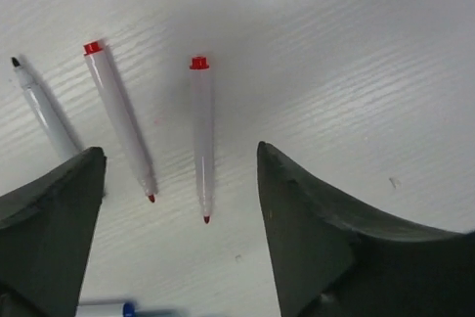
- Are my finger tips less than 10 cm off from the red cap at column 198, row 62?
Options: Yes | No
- Yes
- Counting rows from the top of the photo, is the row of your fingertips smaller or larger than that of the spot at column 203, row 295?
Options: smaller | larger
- smaller
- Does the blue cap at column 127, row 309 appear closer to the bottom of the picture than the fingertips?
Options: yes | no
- yes
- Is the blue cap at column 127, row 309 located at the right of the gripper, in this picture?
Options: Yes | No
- No
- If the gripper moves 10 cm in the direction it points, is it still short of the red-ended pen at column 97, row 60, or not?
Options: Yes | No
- No
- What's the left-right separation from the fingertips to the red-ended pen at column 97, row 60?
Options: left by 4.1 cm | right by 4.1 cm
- left by 4.1 cm
